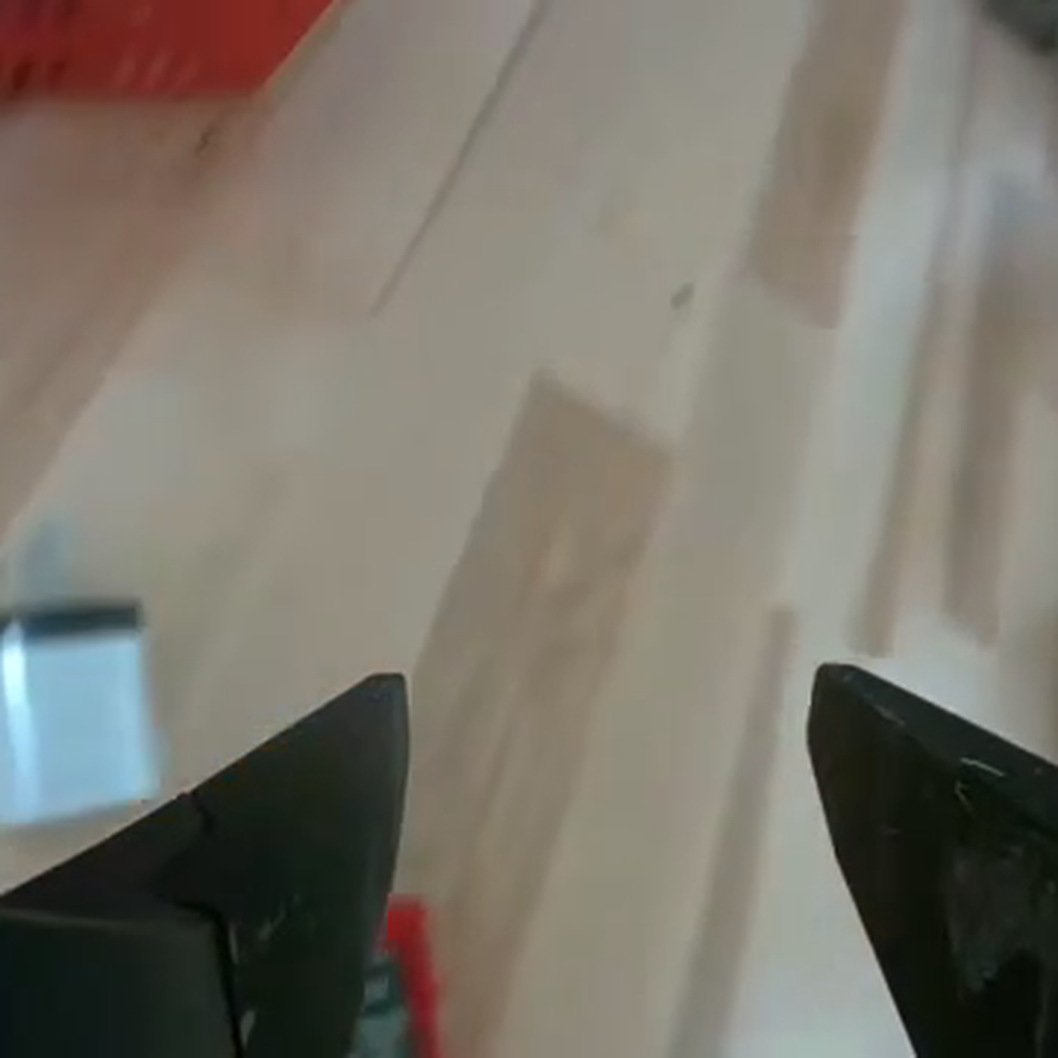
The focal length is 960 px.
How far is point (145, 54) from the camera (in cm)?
20.3
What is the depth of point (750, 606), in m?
0.264
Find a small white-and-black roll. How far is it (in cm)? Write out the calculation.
Location: (60, 706)
Opposite edges: (44, 605), (71, 820)
Apparent span = sqrt((71 - 44)**2 + (820 - 605)**2) = 217 px
True span ~ 3.5 cm
Distance = focal length * true span / apparent span = 960 * 3.5 / 217 = 15.5 cm
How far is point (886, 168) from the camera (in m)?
0.353
